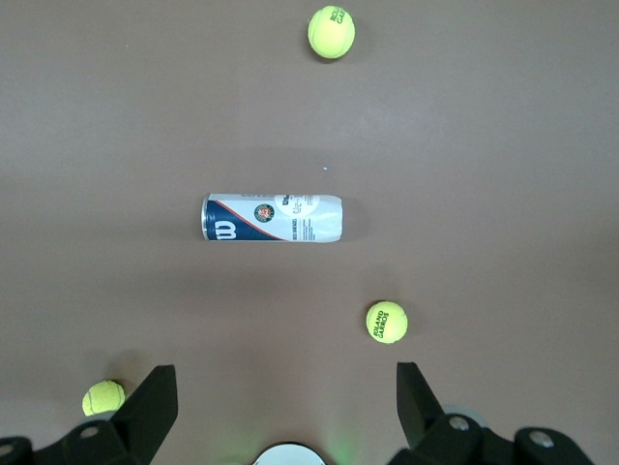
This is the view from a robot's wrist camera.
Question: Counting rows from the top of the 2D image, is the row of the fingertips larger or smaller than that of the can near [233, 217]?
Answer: Larger

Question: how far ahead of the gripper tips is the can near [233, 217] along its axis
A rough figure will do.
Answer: 40 cm

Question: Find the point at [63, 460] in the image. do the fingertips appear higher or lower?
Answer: Higher

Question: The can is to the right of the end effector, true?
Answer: No

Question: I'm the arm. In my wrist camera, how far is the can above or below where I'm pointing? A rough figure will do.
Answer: Up 4 cm

